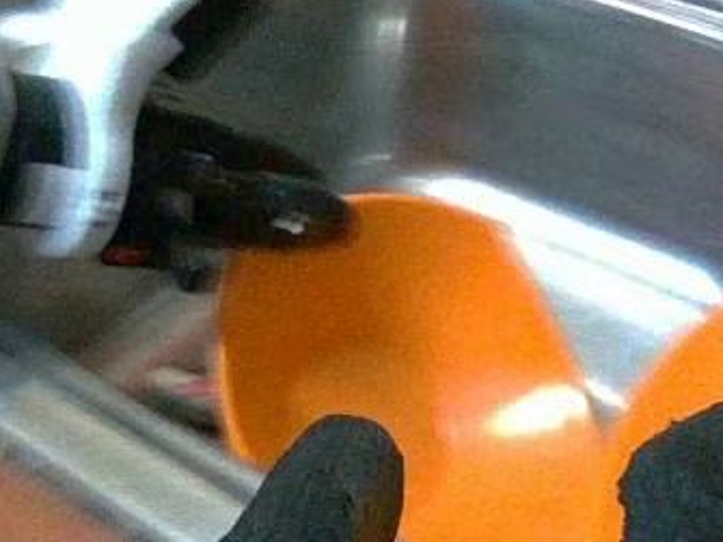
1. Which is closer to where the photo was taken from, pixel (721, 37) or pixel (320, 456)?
pixel (320, 456)
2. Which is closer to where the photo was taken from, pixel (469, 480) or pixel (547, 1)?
pixel (469, 480)
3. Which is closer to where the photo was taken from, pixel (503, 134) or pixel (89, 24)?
pixel (89, 24)
